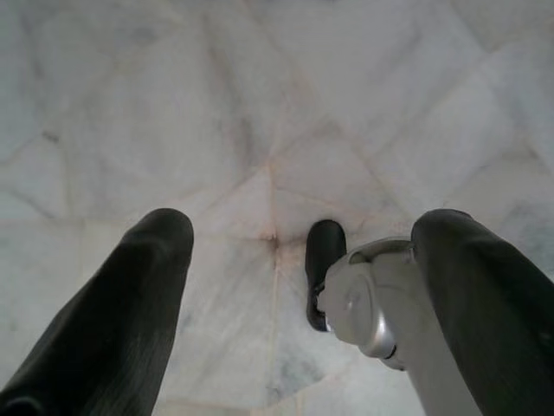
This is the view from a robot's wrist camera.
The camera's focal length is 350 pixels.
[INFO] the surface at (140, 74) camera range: 25.2 in
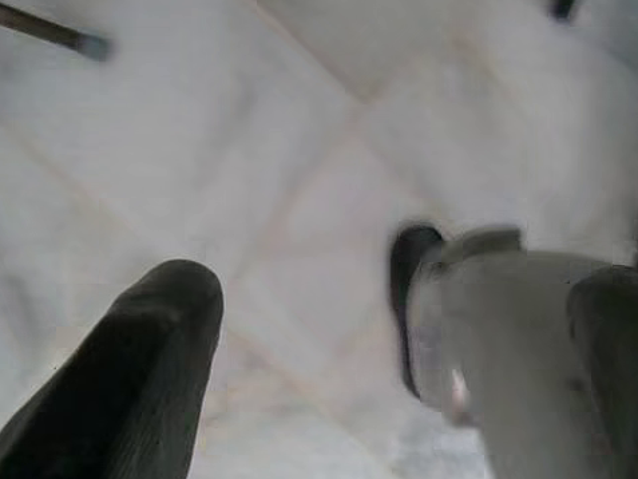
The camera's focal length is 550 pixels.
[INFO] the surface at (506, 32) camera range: 22.8 in
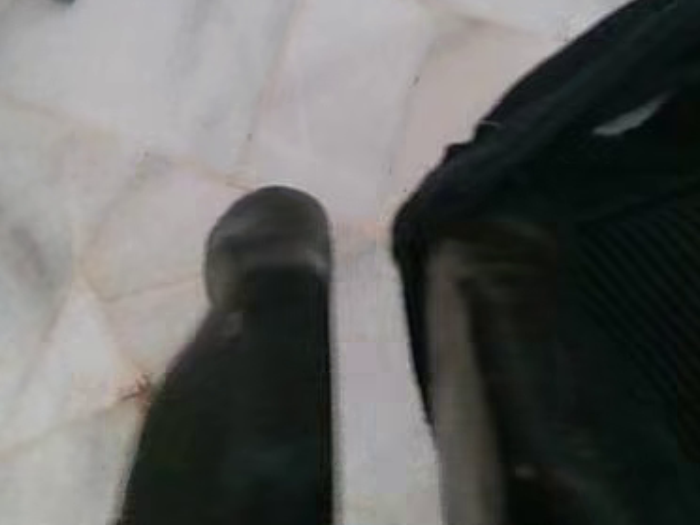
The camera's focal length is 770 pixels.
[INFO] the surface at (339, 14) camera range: 30.7 in
